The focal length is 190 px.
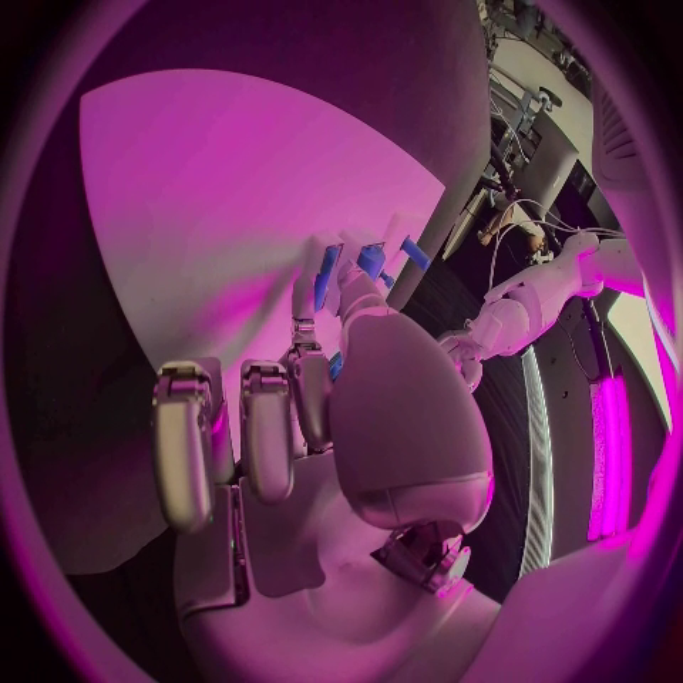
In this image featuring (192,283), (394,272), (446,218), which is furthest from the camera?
(446,218)

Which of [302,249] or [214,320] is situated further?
[302,249]

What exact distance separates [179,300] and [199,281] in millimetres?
12

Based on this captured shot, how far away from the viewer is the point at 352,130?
0.266ft

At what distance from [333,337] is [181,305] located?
0.711 feet

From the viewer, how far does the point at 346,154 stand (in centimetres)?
9.1

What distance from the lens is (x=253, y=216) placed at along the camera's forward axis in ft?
0.253

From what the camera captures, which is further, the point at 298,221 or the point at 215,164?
the point at 298,221

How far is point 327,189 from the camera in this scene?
0.099 metres

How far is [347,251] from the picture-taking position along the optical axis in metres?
0.132

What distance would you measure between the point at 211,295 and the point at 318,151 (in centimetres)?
7.9

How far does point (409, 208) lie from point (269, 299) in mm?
179

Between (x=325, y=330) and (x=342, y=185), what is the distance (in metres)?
0.147

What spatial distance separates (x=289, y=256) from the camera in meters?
0.112

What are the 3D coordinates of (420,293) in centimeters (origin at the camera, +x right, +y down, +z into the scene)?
(76.9, -34.7, 163.7)

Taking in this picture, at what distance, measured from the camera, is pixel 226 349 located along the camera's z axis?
11.6 cm

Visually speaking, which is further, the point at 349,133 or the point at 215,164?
the point at 349,133

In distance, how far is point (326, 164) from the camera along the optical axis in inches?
3.40

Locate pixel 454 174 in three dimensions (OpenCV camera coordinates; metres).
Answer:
(0.205, -0.232, 0.246)

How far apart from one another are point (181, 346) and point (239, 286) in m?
0.042

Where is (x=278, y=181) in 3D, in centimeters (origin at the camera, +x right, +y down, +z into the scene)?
(-2.7, -5.9, 7.5)

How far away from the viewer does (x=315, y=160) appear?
0.263 feet

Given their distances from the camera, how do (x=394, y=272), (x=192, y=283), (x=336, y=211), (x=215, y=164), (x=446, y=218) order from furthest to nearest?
1. (x=446, y=218)
2. (x=394, y=272)
3. (x=336, y=211)
4. (x=192, y=283)
5. (x=215, y=164)
